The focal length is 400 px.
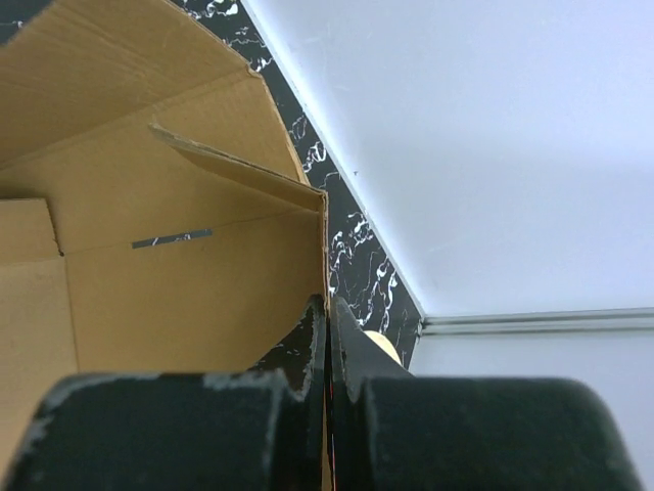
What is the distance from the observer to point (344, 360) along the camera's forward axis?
0.084 meters

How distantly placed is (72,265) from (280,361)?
0.725 feet

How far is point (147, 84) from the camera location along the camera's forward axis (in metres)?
0.181

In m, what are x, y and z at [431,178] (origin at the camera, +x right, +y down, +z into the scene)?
(0.147, -0.104, 0.584)

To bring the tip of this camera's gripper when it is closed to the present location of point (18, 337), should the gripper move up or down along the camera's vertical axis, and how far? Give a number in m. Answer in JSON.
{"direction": "down", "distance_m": 0.030}

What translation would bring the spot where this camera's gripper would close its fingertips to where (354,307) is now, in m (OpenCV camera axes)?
(0.034, 0.062, 0.421)

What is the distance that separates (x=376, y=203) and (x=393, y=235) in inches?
2.77

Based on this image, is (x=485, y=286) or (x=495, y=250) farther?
(x=485, y=286)

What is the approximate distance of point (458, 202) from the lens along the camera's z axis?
595 millimetres

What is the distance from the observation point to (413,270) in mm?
721

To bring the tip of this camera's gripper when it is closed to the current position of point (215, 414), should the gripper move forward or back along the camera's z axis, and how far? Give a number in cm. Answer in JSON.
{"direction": "back", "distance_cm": 11.8}

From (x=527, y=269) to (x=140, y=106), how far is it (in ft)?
2.005

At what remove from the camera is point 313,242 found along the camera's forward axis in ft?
0.596

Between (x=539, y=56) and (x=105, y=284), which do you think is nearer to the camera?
(x=105, y=284)

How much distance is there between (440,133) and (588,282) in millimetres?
337

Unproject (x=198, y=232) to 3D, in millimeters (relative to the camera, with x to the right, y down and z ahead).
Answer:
(-70, -9, 213)

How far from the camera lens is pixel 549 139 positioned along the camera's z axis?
1.601 ft

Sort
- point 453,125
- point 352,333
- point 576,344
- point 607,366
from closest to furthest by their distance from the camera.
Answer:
point 352,333 < point 453,125 < point 607,366 < point 576,344

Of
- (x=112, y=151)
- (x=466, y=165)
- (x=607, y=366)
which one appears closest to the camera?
(x=112, y=151)

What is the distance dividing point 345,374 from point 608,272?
66.0 centimetres

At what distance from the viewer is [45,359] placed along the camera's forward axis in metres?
0.235

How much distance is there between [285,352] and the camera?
90mm

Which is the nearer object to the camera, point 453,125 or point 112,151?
point 112,151

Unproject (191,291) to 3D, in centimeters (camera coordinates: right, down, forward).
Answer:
(-7.6, 2.2, 21.8)

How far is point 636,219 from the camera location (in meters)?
0.520

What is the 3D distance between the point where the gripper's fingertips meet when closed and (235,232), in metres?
0.077

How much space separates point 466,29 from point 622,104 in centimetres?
19.1
